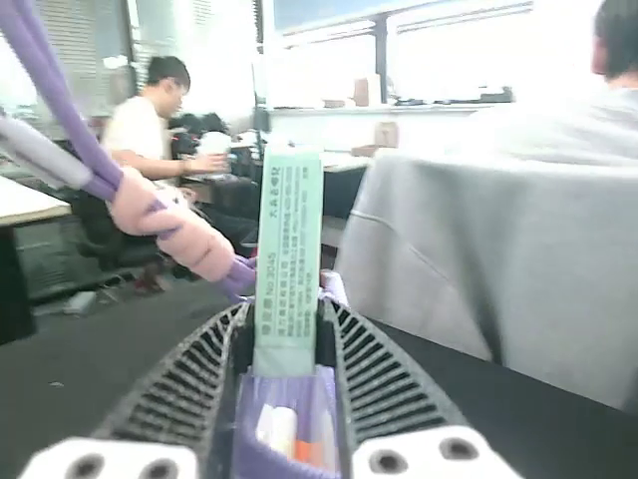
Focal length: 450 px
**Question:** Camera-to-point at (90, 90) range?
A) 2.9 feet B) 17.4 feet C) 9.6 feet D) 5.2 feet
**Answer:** C)

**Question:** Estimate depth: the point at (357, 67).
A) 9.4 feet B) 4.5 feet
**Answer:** A)

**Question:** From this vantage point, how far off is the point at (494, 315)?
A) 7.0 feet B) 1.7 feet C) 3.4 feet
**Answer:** B)

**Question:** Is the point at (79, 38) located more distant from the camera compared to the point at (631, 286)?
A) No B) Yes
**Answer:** B)

